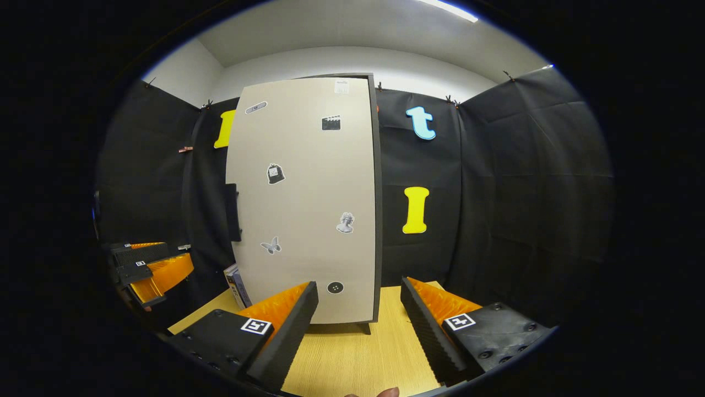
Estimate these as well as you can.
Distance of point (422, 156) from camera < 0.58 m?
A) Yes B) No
B)
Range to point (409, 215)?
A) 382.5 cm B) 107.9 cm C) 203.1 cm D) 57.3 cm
B)
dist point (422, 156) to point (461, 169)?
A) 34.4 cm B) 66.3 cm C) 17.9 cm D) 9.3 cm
A)
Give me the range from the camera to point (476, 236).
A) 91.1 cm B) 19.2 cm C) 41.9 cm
A)
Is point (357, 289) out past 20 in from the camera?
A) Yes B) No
B)
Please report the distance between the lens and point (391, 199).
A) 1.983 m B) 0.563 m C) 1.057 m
C)
